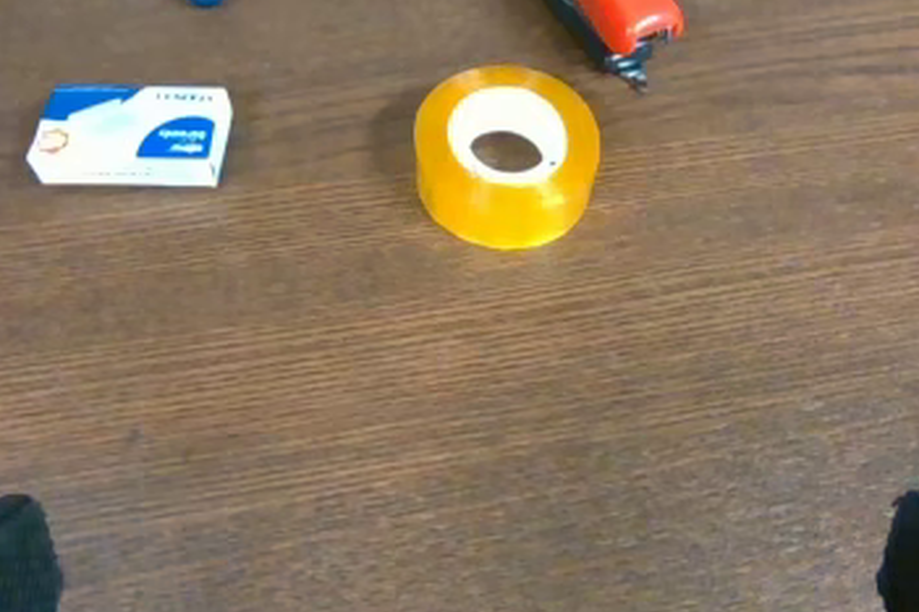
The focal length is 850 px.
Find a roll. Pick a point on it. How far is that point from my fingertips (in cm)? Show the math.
Where the fingertips would meet: at (472, 538), depth ≈ 9.5 cm
Roll: at (498, 207), depth ≈ 23.6 cm
Forward = object depth - fingertip depth = 23.6 - 9.5 = 14.1 cm
Right of the fingertips ≈ 0.6 cm
Down from the fingertips ≈ -4.2 cm
Straight-line distance = √(forward² + right² + down²) = √(14.1² + 0.6² + (-4.2)²) = 14.7 cm
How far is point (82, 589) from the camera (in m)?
0.188
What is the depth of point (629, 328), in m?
0.232
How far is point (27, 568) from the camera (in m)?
0.090
